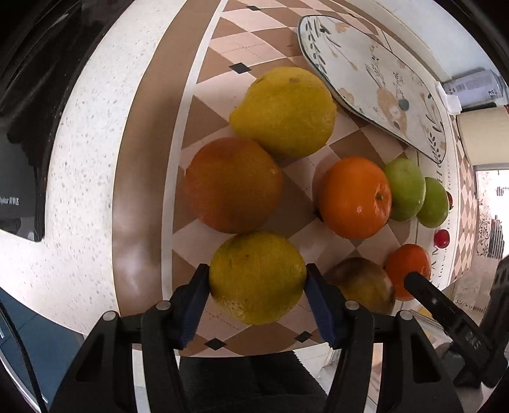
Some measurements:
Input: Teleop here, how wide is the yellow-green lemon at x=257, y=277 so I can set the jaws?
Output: 2 in.
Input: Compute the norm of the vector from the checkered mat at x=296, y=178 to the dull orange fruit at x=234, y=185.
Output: 3 in.
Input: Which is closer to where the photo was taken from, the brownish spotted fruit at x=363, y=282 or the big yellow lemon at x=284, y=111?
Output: The big yellow lemon.
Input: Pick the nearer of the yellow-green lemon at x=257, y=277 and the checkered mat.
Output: The yellow-green lemon.
